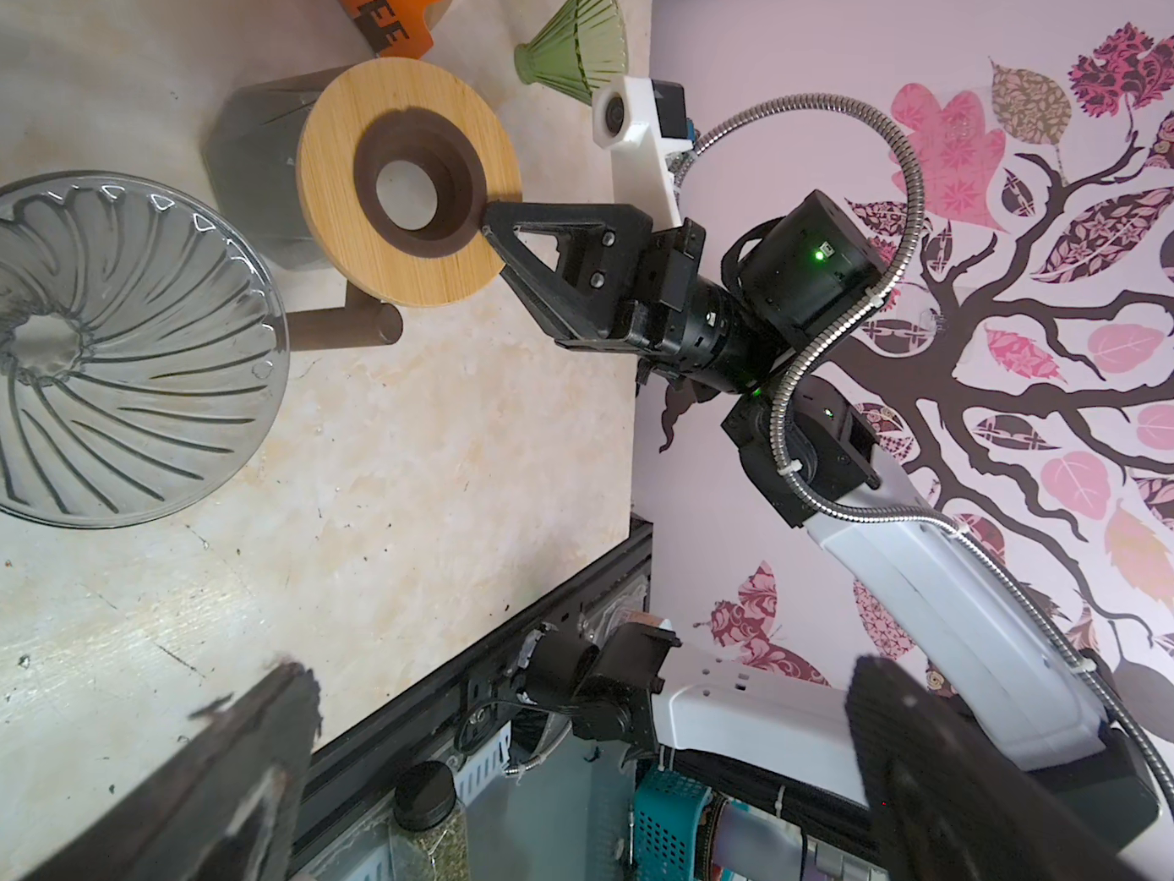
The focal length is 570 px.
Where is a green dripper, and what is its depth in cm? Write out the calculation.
Position in the image: (580, 36)
Endpoints: (545, 86), (620, 11)
Size in the image = sqrt((620 - 545)^2 + (86 - 11)^2) = 106 px
Physical size ≈ 8.4 cm
Depth = focal length * physical size / size in the image = 570 * 8.4 / 106 = 45.2 cm
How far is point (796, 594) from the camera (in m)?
0.741
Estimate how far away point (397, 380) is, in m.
0.400
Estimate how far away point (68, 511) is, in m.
0.180
